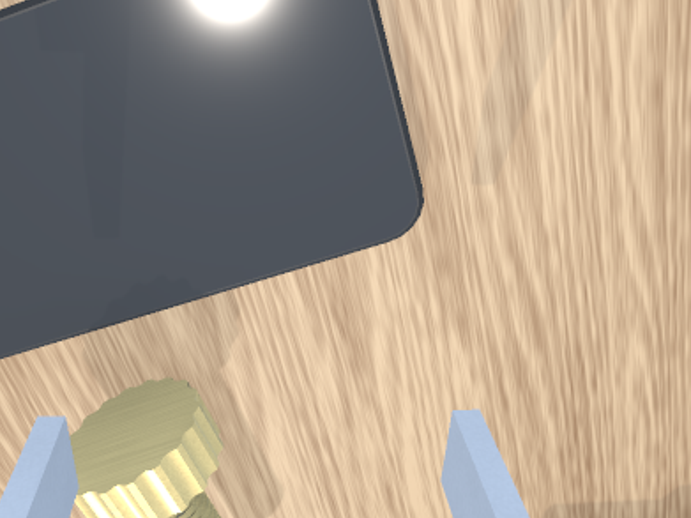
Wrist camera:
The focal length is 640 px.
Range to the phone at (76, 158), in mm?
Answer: 133
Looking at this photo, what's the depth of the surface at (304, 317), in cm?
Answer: 16.8
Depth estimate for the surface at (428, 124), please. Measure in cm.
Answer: 14.8
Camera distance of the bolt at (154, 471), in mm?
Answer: 139
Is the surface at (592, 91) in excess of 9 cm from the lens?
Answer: Yes.
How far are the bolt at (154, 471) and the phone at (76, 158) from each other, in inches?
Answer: 2.8
